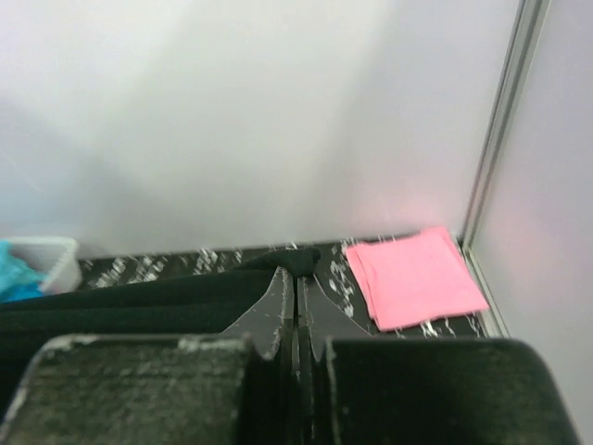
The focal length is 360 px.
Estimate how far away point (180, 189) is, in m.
0.80
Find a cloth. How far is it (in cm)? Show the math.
Pixel: (414, 280)
Edge pixels: (362, 289), (465, 267)
Apparent size = √((465 − 362)² + (289 − 267)²) = 105 px
Actual size ≈ 22.6 cm
Distance = focal length × actual size ÷ apparent size = 360 × 22.6 ÷ 105 = 77.5 cm
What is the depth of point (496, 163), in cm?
70.4
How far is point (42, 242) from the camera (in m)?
0.89
